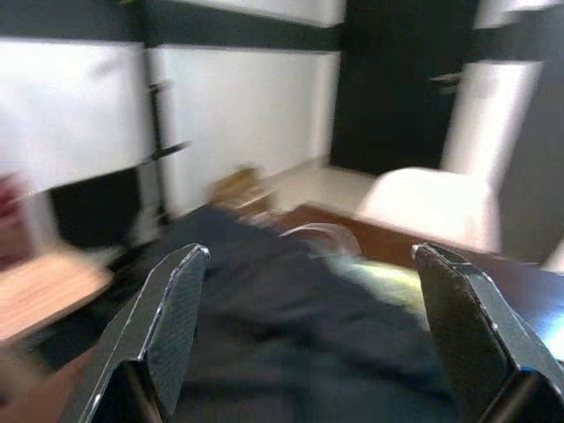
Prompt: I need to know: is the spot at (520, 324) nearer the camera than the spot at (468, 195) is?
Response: yes

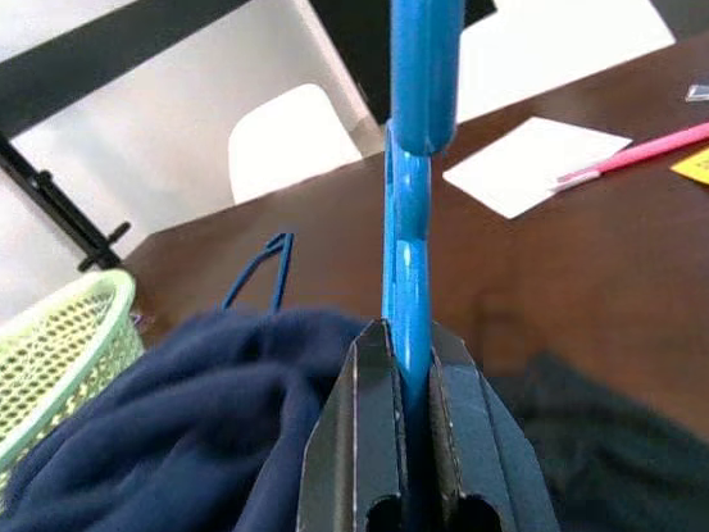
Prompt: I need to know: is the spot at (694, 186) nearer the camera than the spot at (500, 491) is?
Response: no

